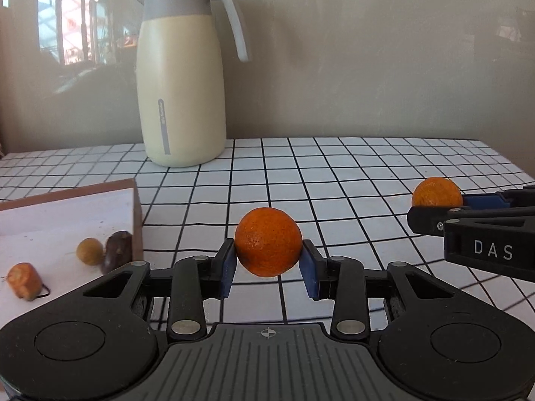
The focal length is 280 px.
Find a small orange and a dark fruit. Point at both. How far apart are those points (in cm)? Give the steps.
Small orange: at (267, 247), depth ≈ 13.5 cm
Dark fruit: at (118, 248), depth ≈ 20.0 cm
Offset in the image plane ≈ 12.3 cm
Depth offset = 20.0 - 13.5 = 6.5 cm
Straight-line distance = √(offset in the image plane² + depth offset²) = √(12.3² + 6.5²) = 13.9 cm
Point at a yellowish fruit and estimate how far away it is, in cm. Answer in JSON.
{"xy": [89, 251], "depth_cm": 21.6}
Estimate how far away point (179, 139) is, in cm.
37.9
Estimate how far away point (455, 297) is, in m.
0.064
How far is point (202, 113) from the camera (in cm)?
38.1
